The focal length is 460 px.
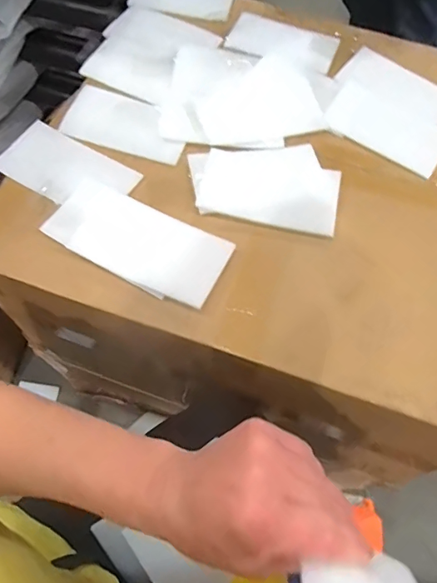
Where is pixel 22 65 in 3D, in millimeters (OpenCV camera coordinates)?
(-351, -406, 821)

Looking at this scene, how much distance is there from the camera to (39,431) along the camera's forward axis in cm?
27.5

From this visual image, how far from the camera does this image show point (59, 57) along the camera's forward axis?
0.899m

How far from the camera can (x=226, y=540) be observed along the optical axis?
0.733ft

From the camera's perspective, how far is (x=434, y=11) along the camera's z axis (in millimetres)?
743

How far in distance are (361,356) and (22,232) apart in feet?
1.137

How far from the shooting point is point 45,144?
50.7cm

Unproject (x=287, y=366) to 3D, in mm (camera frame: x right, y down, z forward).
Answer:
(62, 66, 415)

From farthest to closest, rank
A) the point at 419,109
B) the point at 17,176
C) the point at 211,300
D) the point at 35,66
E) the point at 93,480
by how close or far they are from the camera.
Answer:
the point at 35,66 > the point at 419,109 > the point at 17,176 > the point at 211,300 > the point at 93,480

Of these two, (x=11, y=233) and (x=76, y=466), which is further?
(x=11, y=233)

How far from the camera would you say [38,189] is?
0.479 meters

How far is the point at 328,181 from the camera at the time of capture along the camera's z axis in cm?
49.4

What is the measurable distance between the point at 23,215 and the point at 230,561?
37.4 centimetres

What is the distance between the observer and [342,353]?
42.0 centimetres

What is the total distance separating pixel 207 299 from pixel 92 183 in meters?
0.173

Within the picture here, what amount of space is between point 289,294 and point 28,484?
10.85 inches

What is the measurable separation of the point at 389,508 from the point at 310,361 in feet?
2.019

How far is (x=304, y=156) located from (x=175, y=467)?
1.231 feet

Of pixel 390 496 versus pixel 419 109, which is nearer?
pixel 419 109

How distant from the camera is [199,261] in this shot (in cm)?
44.3

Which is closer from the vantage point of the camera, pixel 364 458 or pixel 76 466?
pixel 76 466

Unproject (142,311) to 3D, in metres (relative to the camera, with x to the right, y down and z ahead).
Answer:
(-0.071, 0.019, 0.435)

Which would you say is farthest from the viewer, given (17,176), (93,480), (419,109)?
(419,109)
